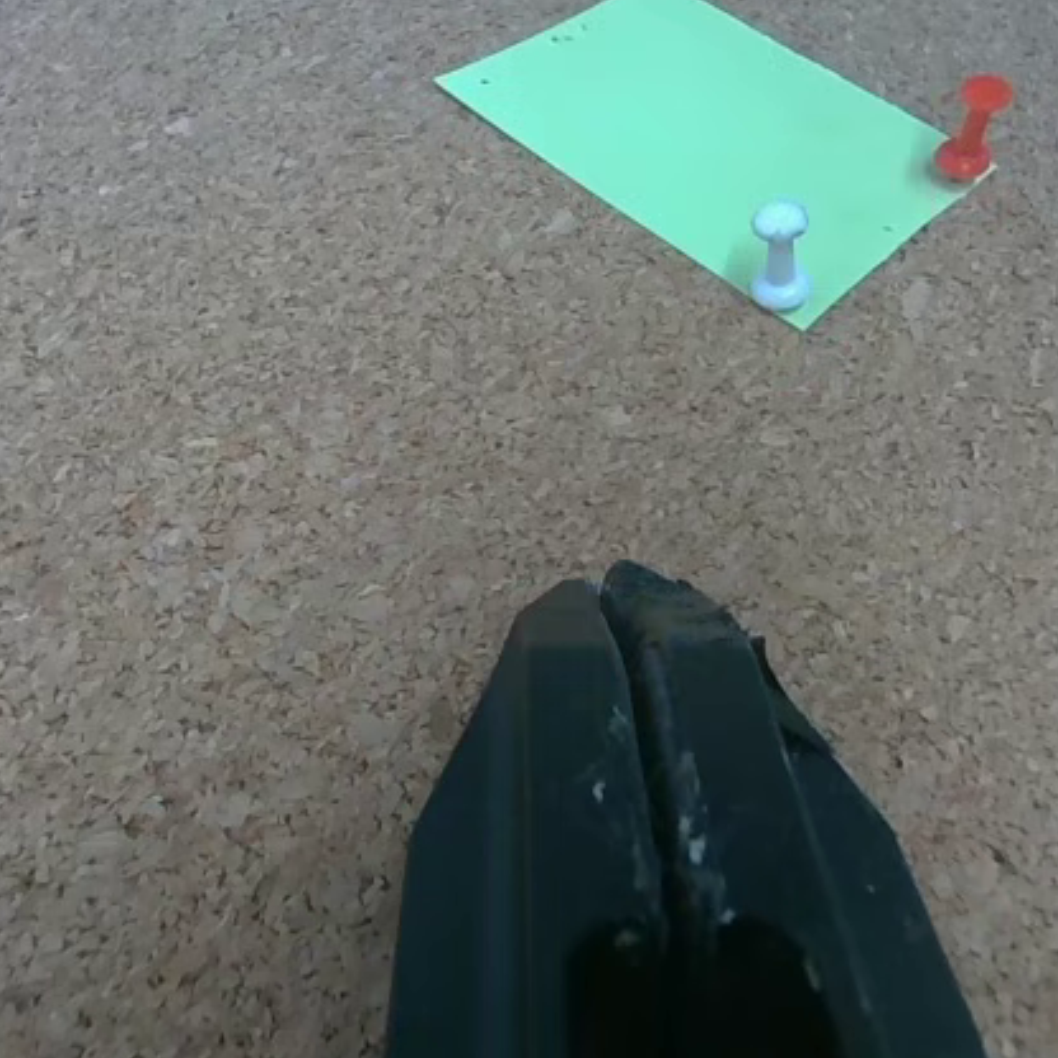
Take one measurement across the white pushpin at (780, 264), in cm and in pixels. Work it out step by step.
Actual size ≈ 1.4 cm
Edges: (780, 202), (780, 311)
Size in the image = 311 - 202 = 109 px
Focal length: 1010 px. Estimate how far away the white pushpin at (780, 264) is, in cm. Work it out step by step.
Depth = focal length × actual size / size in the image = 1010 × 1.4 / 109 = 13.0 cm
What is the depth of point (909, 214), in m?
0.145
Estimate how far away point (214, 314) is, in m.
0.131
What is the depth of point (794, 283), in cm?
13.3
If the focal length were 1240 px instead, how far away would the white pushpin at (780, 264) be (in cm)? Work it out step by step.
Depth = focal length × actual size / size in the image = 1240 × 1.4 / 109 = 15.9 cm
